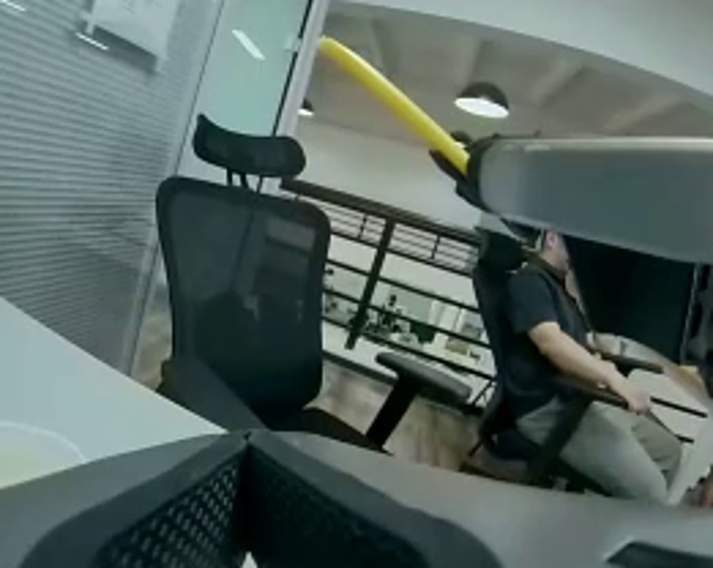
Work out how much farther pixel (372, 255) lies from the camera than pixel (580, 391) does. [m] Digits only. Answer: 1.53
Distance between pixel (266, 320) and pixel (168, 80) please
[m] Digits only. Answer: 0.82
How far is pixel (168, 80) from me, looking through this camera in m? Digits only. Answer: 1.10
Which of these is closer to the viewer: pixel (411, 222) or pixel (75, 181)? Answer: pixel (75, 181)
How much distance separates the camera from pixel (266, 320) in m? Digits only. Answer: 1.04
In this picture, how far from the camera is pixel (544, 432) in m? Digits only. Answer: 1.42
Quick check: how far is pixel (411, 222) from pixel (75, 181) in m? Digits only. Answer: 1.96
